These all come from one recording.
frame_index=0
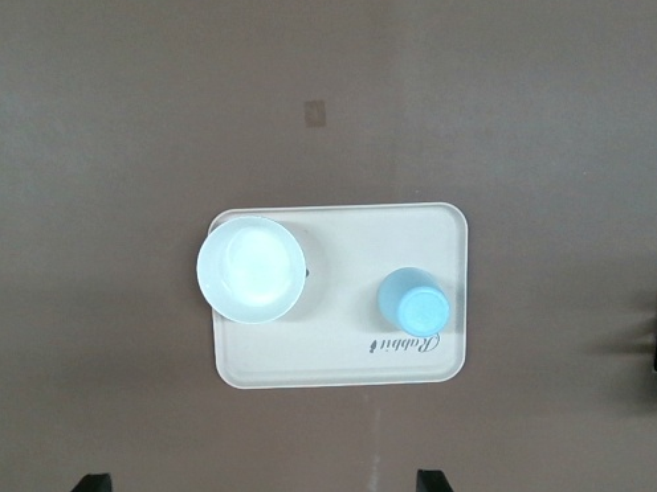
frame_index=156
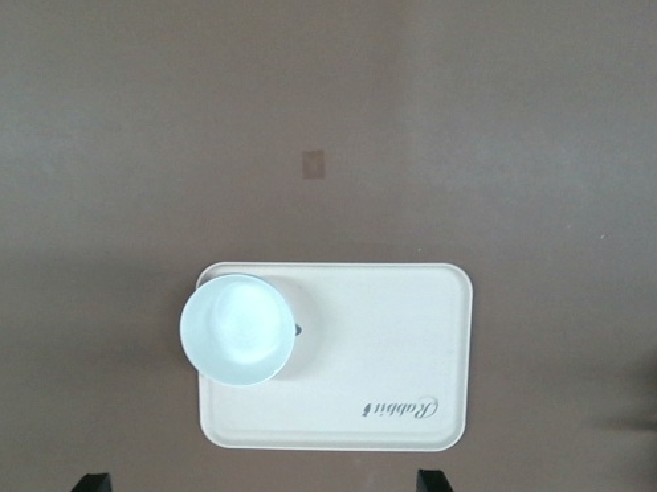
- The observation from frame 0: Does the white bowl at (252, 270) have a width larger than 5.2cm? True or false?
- true
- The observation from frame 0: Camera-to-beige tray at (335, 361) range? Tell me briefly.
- Roughly 63.4cm.
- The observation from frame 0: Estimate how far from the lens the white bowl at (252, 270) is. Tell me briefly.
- It's about 59.7cm away.
